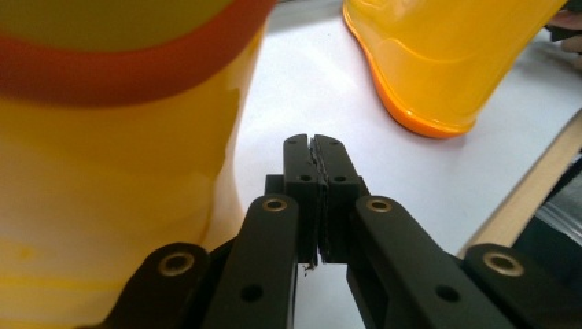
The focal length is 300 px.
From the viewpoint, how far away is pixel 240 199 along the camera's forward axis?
154 millimetres

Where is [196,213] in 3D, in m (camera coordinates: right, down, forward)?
(-0.048, 0.025, 0.151)

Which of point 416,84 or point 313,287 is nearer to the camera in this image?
point 313,287

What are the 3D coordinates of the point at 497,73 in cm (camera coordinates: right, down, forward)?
(12.2, -5.4, 17.5)

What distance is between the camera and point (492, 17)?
0.157 metres

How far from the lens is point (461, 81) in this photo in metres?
0.180

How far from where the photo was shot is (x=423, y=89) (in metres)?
0.193

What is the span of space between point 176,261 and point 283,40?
23.8cm

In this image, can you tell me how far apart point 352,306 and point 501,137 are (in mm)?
181

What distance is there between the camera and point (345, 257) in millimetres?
86

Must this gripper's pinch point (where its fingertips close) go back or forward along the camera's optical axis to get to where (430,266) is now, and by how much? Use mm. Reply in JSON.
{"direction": "back", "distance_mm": 53}

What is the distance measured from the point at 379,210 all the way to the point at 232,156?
0.115 meters

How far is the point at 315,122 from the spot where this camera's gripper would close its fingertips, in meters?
0.096

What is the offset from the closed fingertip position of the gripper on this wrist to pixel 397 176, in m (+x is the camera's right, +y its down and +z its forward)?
(0.060, 0.012, 0.075)

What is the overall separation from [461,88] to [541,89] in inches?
6.42

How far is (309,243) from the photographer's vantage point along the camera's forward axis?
3.42 inches

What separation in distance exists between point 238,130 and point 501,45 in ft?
0.517

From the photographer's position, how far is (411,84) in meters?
0.198

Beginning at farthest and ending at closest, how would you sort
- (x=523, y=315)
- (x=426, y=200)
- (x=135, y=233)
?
(x=426, y=200) > (x=135, y=233) > (x=523, y=315)

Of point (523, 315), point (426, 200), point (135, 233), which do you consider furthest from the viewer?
point (426, 200)

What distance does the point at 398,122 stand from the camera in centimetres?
21.3

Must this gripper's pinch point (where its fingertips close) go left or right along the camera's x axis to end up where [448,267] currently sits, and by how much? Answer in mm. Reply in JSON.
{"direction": "right", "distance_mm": 24}

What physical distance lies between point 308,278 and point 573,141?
0.833ft

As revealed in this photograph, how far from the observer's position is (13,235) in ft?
0.384

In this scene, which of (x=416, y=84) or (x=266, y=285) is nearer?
(x=266, y=285)

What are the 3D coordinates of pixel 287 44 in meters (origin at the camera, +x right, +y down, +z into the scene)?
(-0.003, -0.104, 0.257)

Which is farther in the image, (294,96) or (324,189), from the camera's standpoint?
(294,96)
